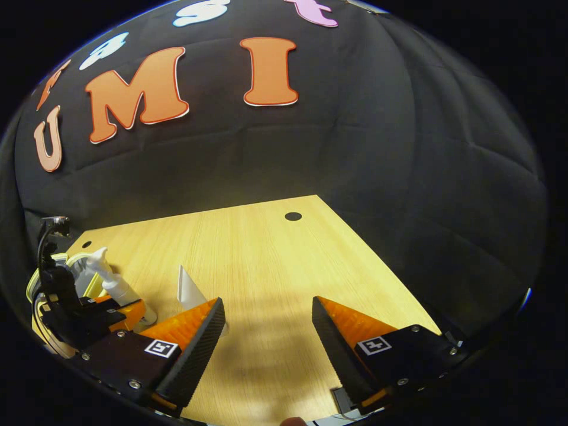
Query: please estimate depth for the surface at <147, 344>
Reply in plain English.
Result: Relative to the camera, the surface at <147, 344> sits at a depth of 0.053 meters.
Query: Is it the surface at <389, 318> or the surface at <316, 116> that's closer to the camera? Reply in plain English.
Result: Comparing the surface at <389, 318> with the surface at <316, 116>, the nearer to the camera is the surface at <389, 318>.
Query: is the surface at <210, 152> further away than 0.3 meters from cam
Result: yes
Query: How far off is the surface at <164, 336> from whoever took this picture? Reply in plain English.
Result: The camera sees the surface at <164, 336> at a depth of 0.071 meters.
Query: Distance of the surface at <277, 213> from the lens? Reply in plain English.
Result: In camera coordinates, the surface at <277, 213> has a depth of 0.593 meters.
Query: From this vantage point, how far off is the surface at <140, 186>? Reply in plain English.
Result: The surface at <140, 186> appears at a camera distance of 0.497 meters.
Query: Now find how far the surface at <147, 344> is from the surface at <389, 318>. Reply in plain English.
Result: The distance from the surface at <389, 318> to the surface at <147, 344> is 0.338 meters.
